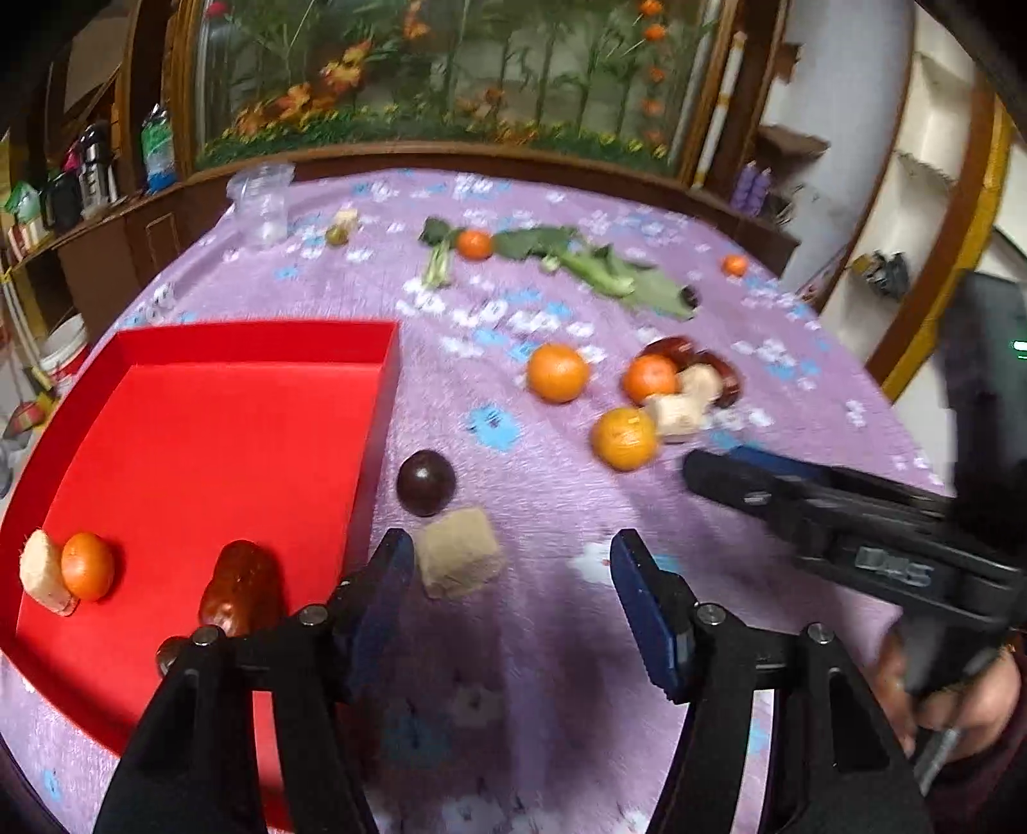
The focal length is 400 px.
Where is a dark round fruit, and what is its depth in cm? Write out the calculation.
Position in the image: (425, 482)
Opposite edges: (403, 506), (447, 461)
Apparent size = sqrt((447 - 403)^2 + (506 - 461)^2) = 63 px
Physical size: about 2.7 cm
Distance = focal length * physical size / apparent size = 400 * 2.7 / 63 = 17.1 cm
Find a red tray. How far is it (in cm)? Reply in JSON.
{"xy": [194, 438], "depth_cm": 16.7}
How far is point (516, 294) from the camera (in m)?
0.31
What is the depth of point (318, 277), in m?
0.29
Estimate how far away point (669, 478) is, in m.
0.20
